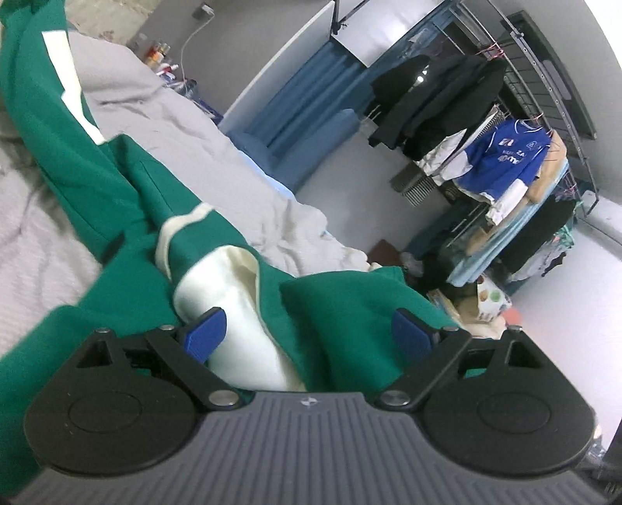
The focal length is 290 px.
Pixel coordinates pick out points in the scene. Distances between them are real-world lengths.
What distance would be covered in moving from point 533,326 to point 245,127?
2795 millimetres

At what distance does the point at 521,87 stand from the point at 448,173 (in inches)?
41.93

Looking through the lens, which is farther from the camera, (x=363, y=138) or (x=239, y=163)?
(x=363, y=138)

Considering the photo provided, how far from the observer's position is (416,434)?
0.163 feet

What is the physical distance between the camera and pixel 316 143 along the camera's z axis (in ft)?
5.001

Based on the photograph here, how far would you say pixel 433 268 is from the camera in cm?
218.8

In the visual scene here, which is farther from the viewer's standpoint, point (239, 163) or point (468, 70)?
point (468, 70)

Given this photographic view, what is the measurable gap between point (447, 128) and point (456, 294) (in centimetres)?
129.1

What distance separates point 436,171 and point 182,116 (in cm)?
154.8

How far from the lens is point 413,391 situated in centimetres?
6.2

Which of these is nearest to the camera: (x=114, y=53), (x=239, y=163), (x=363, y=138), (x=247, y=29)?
(x=114, y=53)

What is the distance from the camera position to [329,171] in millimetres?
2398

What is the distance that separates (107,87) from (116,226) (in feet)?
1.306

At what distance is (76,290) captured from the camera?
0.186 metres

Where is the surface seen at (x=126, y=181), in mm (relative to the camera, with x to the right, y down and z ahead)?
(-188, -66, 250)

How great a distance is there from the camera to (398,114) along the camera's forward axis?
51.19 inches

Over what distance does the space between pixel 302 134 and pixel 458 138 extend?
115.1 centimetres

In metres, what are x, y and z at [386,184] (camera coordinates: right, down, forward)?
(0.657, -0.529, 2.426)

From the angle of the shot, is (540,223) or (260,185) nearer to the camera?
(260,185)

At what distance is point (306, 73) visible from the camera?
1978mm

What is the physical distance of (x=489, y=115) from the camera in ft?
5.122

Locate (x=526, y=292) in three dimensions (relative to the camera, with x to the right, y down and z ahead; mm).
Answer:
(1916, 417, 2043)

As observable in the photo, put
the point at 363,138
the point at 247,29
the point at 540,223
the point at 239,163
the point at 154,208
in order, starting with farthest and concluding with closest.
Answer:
the point at 363,138
the point at 540,223
the point at 247,29
the point at 239,163
the point at 154,208
